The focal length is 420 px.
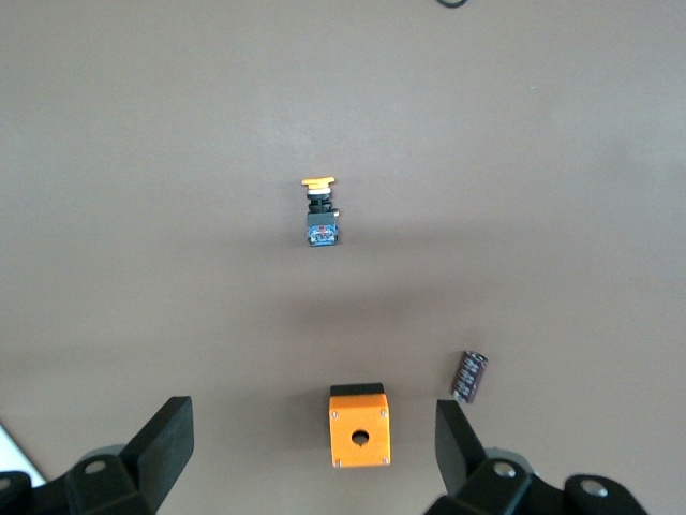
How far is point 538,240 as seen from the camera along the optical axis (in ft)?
1.730

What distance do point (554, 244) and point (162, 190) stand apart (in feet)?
1.634

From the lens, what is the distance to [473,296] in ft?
1.771

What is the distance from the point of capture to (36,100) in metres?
0.487

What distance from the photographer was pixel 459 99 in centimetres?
49.4

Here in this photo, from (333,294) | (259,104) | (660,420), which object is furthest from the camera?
(660,420)

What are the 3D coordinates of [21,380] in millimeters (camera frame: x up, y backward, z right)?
(-163, -552, -435)

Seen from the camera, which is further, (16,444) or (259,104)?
(16,444)

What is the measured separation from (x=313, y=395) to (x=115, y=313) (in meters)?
0.282

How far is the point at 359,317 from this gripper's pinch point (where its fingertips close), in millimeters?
380

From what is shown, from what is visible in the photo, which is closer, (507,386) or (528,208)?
(528,208)

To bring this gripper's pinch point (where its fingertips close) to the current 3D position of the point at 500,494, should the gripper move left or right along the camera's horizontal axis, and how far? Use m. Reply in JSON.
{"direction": "right", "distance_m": 0.047}

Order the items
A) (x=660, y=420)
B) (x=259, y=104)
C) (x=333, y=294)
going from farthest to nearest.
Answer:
(x=660, y=420), (x=333, y=294), (x=259, y=104)

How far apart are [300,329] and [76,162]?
1.129 ft

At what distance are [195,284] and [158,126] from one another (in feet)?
0.652

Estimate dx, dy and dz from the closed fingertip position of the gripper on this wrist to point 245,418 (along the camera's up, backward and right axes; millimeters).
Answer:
(-159, -403, -126)

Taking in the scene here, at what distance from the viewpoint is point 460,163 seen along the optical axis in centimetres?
50.8

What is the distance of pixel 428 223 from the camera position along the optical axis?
521 mm

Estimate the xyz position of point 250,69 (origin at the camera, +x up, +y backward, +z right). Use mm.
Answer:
(223, -484, -112)

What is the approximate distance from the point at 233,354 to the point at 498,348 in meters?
0.354

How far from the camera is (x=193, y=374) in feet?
1.817

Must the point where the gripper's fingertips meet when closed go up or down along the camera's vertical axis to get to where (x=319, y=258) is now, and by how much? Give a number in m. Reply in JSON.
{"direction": "up", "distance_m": 0.061}

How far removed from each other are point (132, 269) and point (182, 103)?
217 mm

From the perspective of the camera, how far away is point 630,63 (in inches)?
19.27

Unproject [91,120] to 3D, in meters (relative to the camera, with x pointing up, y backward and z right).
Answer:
(0.166, -0.492, -0.304)

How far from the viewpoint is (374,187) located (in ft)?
1.681

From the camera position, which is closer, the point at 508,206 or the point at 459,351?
the point at 508,206
